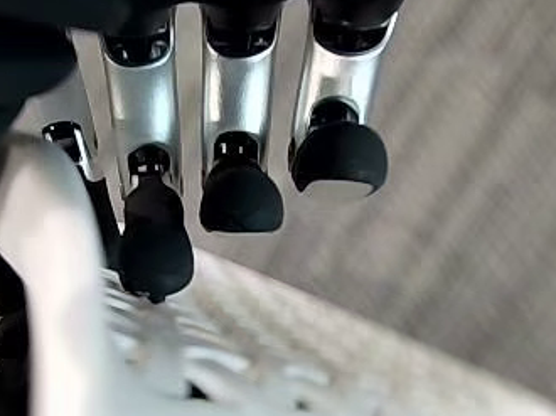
| lens-to-spot at pixel x=534, y=275 distance | 67.4 cm |
| the spot at pixel x=305, y=255 distance to camera | 79.6 cm |
| lens-to-spot at pixel x=449, y=265 distance | 71.4 cm |
